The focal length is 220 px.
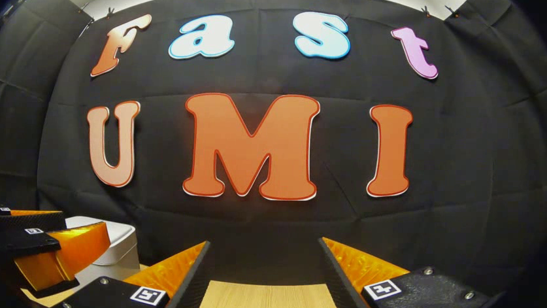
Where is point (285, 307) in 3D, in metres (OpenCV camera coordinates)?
(0.059, 0.624, 0.561)

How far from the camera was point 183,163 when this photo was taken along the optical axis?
24.65 inches

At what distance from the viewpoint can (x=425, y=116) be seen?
0.76 meters

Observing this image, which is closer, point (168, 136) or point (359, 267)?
point (359, 267)

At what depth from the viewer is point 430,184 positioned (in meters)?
0.73

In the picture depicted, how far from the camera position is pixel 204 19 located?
0.72m

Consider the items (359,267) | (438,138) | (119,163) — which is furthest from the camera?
(438,138)

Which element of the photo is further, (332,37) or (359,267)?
(332,37)

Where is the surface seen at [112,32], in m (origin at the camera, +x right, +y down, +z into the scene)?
(-0.843, -0.735, 0.677)

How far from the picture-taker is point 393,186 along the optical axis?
706mm

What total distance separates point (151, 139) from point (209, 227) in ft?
1.28

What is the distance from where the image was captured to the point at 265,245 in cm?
66.2

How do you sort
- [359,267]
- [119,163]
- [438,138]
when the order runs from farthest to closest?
[438,138], [119,163], [359,267]

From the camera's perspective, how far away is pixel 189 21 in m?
0.71

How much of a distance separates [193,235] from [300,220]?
373mm

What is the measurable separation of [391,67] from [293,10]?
54.0 centimetres

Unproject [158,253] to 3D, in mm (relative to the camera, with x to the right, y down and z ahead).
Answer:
(-422, 430, 621)

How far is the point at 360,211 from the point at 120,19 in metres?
1.60

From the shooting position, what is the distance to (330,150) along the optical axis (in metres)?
0.68

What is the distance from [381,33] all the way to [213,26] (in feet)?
2.75

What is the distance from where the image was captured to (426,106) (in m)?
0.76

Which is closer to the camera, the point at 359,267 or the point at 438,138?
the point at 359,267

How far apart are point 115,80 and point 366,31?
1.19m
